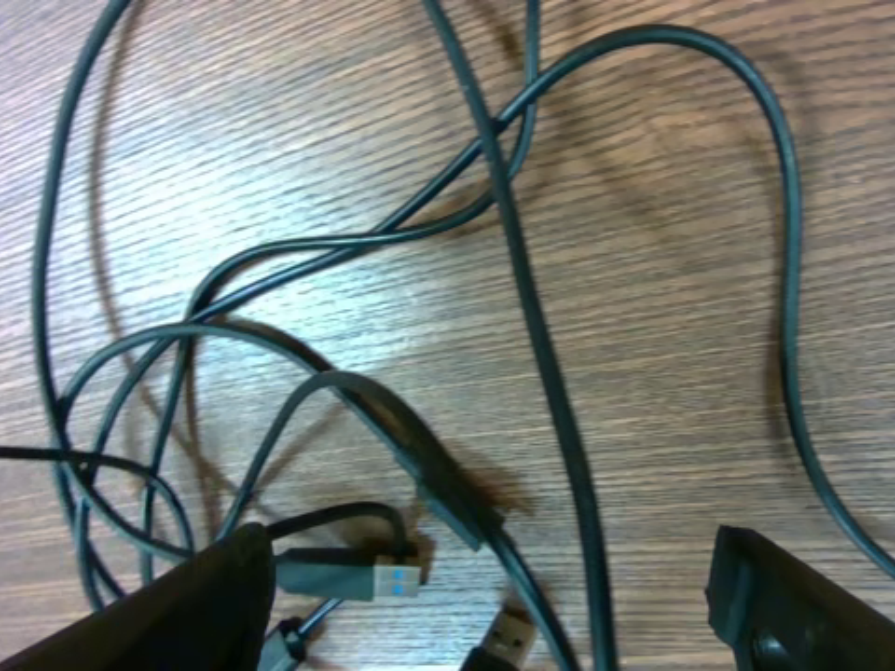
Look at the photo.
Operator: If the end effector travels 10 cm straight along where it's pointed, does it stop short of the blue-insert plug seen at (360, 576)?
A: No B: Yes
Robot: A
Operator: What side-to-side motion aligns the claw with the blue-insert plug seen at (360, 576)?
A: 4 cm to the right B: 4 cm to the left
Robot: B
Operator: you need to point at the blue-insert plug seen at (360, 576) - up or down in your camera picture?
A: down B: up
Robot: A
